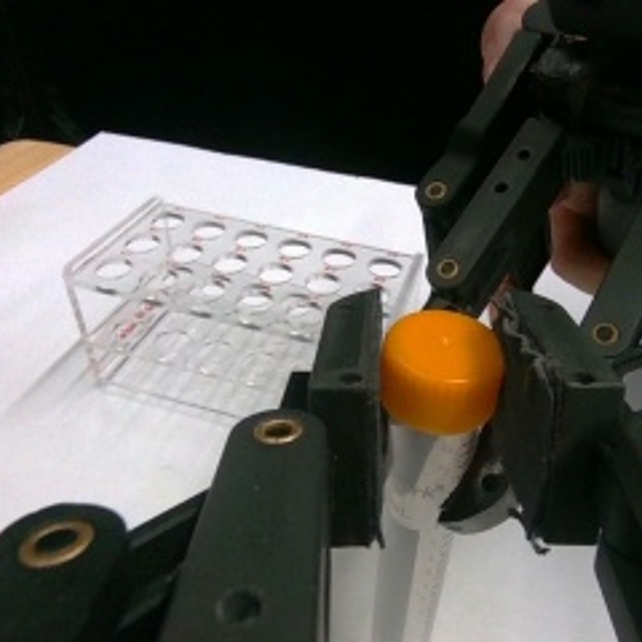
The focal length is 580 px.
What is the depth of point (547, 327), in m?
0.09
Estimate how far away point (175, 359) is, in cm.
31.0
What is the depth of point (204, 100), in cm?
113.9
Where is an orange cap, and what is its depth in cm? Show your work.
Position in the image: (442, 357)
Edge pixels: (442, 311), (442, 434)
Size in the image = 434 - 311 = 123 px
Real size ≈ 2.2 cm
Distance = focal length * real size / size in the image = 580 * 2.2 / 123 = 10.4 cm
